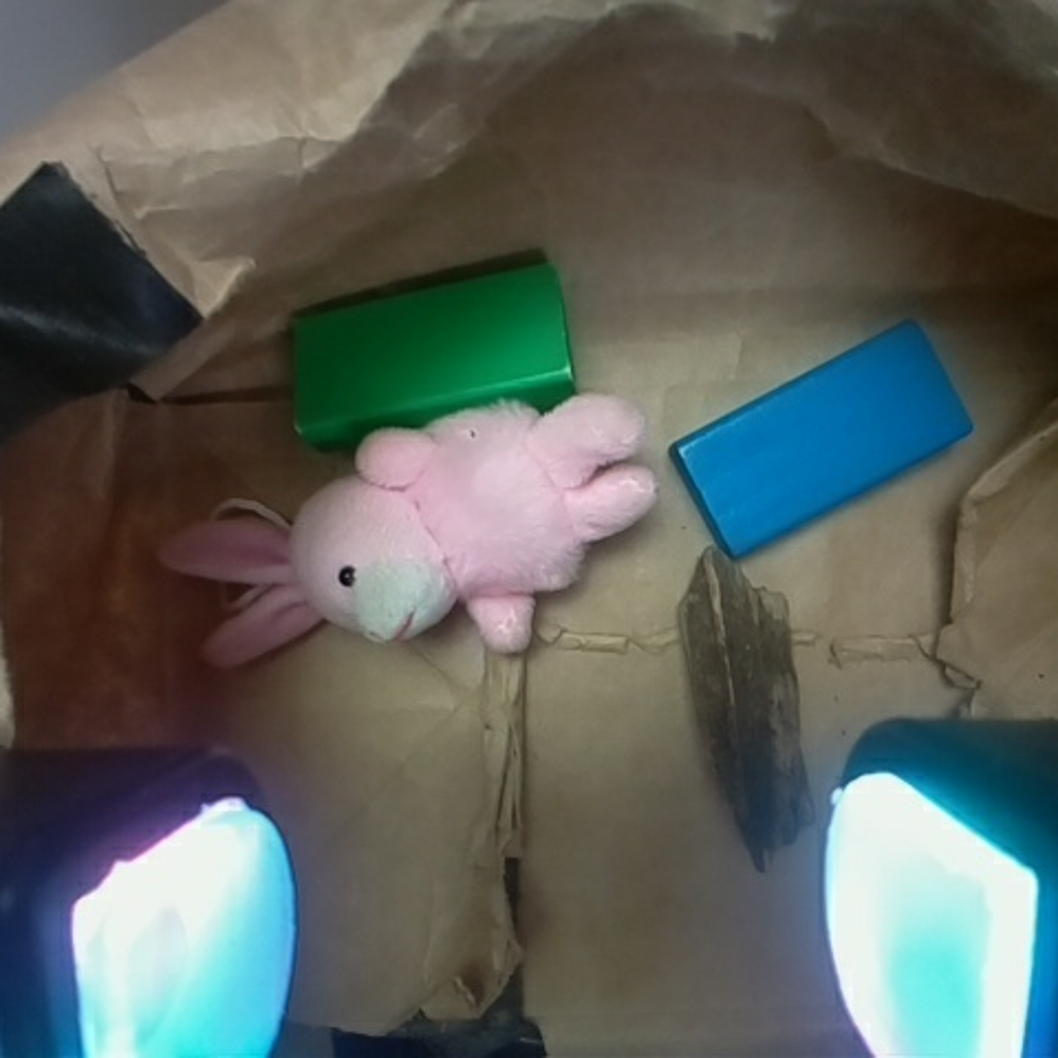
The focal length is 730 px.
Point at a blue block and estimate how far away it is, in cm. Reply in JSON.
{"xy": [821, 435], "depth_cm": 16.0}
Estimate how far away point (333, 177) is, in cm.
8.9
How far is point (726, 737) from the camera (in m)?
0.162
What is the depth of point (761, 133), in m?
0.135
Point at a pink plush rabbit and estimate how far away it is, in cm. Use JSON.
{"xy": [433, 532], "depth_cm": 14.8}
